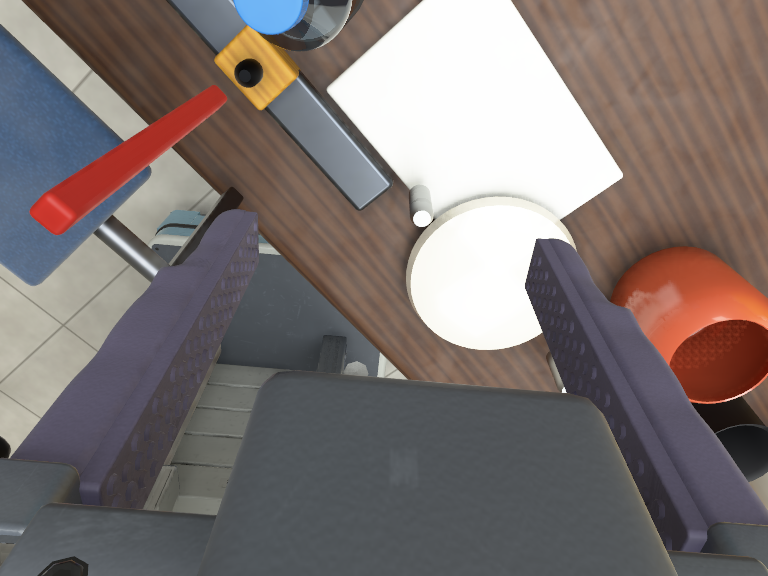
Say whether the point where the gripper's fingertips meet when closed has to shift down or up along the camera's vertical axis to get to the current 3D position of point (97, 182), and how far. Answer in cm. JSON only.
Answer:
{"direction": "up", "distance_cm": 3.2}

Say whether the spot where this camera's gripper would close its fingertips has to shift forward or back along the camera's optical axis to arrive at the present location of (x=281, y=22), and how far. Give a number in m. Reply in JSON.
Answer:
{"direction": "forward", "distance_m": 0.104}

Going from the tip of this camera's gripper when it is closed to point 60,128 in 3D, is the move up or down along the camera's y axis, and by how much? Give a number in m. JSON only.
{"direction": "up", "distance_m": 0.082}

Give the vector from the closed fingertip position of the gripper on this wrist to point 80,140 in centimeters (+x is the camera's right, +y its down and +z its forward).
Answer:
(-18.2, -7.5, 16.3)

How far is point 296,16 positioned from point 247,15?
0.93 inches

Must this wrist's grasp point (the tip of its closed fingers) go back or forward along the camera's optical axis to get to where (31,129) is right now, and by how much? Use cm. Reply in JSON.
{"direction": "forward", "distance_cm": 16.0}

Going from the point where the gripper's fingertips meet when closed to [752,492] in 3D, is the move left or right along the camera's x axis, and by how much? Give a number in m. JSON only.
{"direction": "right", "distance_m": 0.053}

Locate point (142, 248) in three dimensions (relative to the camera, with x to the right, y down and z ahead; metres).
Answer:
(-0.166, -0.027, 0.387)

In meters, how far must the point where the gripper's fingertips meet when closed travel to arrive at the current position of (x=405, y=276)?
0.479

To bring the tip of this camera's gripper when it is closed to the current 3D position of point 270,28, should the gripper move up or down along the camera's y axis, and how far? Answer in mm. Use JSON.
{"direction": "up", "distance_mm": 115}

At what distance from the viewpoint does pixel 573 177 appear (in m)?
0.577

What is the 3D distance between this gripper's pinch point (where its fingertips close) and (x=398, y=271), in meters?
0.476

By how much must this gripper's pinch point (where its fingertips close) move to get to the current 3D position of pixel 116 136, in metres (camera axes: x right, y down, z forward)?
(-0.163, -0.079, 0.167)

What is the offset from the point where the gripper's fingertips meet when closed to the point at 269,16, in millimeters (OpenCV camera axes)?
(-58, -119, 103)

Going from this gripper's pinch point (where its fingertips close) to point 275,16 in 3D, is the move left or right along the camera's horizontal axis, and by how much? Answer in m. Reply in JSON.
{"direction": "left", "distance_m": 0.056}

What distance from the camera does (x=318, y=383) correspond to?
0.161 feet

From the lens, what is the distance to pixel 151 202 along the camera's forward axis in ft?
4.625

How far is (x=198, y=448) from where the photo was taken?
113.7cm
